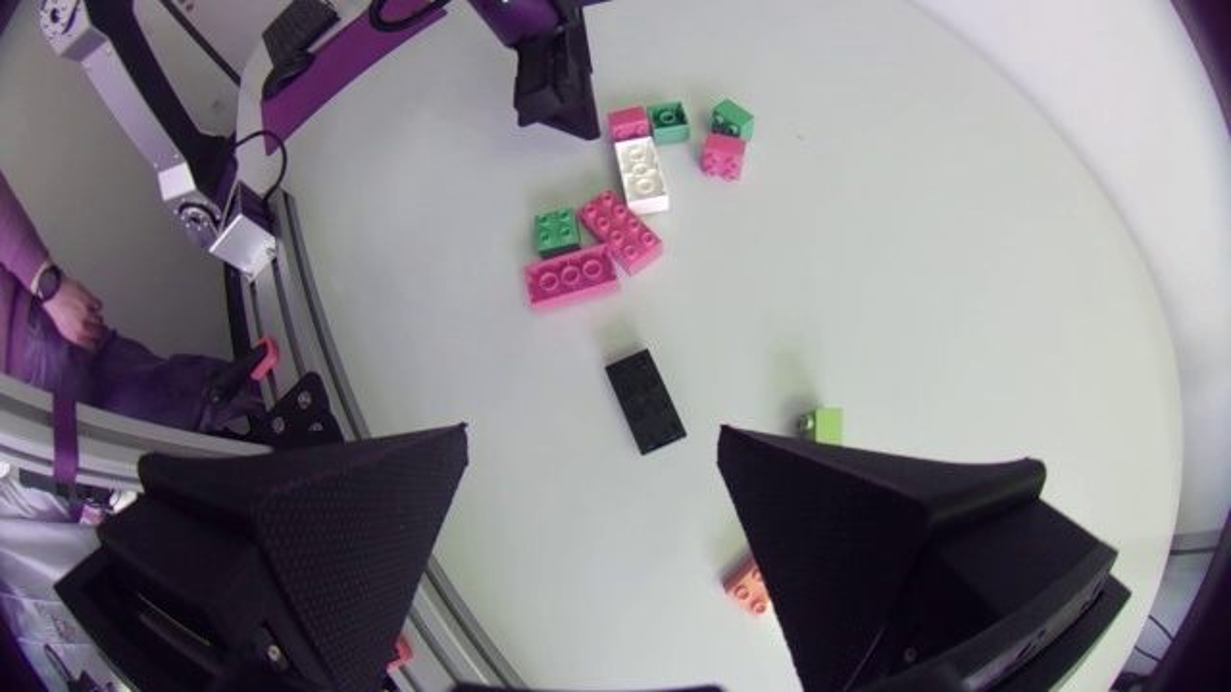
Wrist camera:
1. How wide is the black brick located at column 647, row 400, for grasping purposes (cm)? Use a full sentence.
The true width of the black brick located at column 647, row 400 is 3.2 cm.
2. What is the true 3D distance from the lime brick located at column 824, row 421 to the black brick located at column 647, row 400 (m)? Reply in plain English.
Straight-line distance, the lime brick located at column 824, row 421 to the black brick located at column 647, row 400: 0.114 m.
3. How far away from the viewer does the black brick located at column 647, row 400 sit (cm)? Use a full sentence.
Measured from the camera, the black brick located at column 647, row 400 is 27.5 cm away.
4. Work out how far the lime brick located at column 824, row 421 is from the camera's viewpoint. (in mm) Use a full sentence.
The distance between the lens and the lime brick located at column 824, row 421 is 239 mm.
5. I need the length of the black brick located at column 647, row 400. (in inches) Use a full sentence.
The longest side of the black brick located at column 647, row 400 is approximately 2.6 in.
